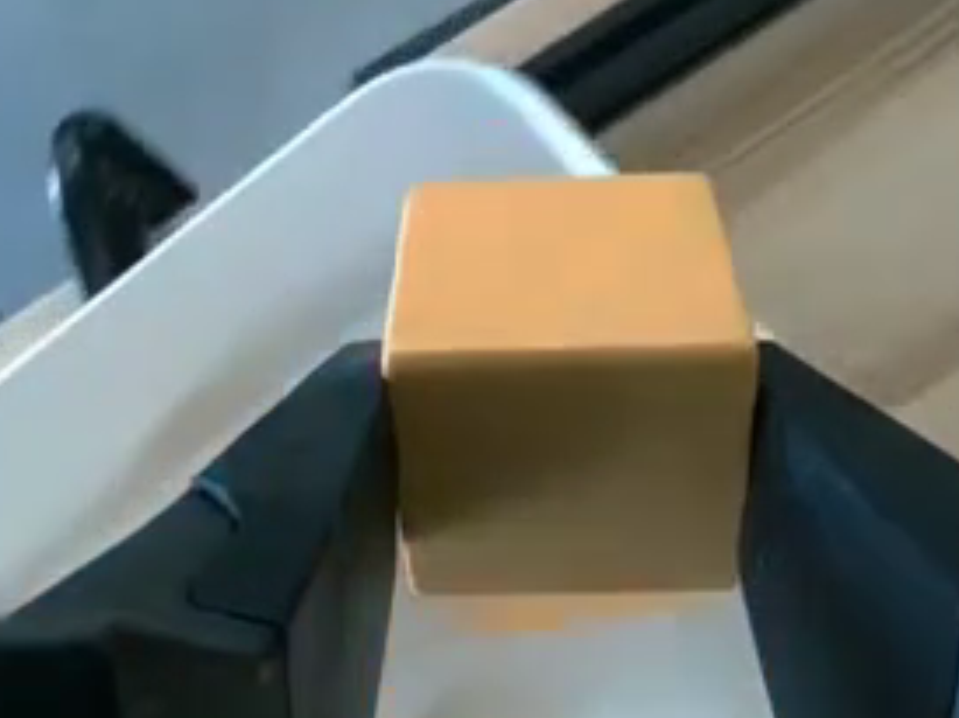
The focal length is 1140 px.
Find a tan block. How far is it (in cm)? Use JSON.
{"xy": [572, 330], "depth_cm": 9.4}
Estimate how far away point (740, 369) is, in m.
0.092
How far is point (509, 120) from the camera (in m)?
0.218
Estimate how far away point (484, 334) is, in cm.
9.4
